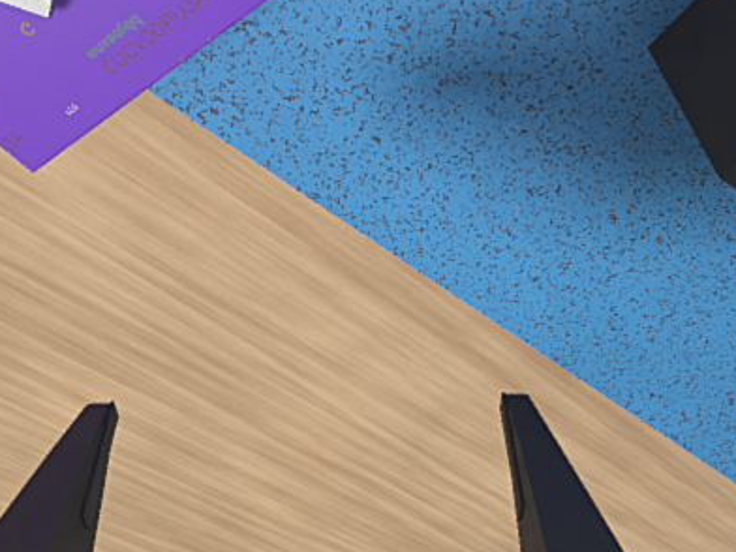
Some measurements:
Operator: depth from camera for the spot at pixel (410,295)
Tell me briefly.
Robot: Roughly 10.9 inches from the viewpoint.
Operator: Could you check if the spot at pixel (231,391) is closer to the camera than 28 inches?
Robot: yes
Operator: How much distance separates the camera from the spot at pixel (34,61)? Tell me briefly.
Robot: About 6.3 inches.
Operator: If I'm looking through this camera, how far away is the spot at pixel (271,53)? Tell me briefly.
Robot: Maybe 8.5 inches.
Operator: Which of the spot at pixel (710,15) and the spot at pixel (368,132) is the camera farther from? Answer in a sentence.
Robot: The spot at pixel (368,132) is the farther one.
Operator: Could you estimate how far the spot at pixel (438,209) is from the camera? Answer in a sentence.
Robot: It's roughly 9.8 inches from the lens.
